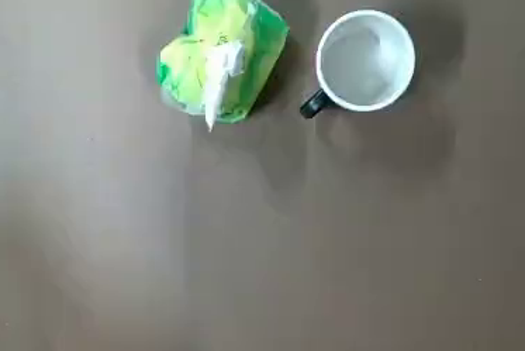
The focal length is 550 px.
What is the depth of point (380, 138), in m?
0.619
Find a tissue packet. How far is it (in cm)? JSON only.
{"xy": [214, 69], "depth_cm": 52.6}
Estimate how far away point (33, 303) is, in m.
0.658
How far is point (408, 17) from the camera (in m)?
0.596
